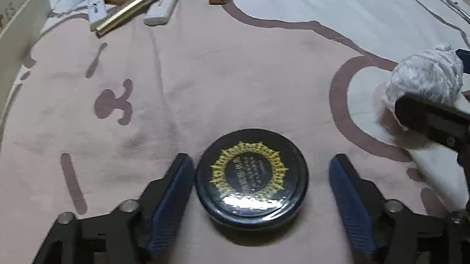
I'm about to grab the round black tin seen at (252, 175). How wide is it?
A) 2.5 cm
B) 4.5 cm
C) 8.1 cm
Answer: B)
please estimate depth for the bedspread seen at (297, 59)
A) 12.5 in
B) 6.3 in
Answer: B)
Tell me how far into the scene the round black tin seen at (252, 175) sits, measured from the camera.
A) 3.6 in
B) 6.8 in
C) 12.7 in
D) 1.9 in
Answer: A)
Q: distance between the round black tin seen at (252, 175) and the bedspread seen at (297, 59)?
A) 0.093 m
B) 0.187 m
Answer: A)
